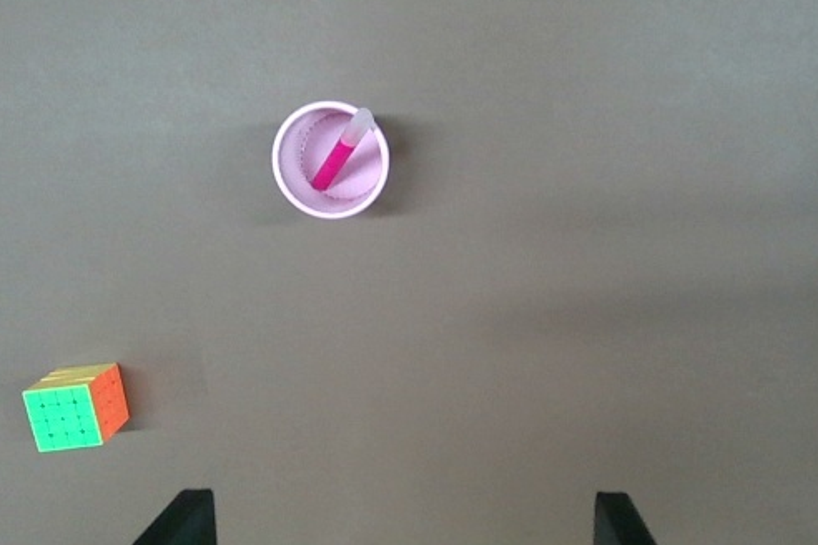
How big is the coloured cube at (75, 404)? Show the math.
Actual size: about 7.8 cm
Edges: (68, 368), (85, 446)
Apparent size = sqrt((85 - 68)^2 + (446 - 368)^2) = 80 px
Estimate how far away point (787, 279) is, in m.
0.64
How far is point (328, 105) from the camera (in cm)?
48.8
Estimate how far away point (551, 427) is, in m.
0.66
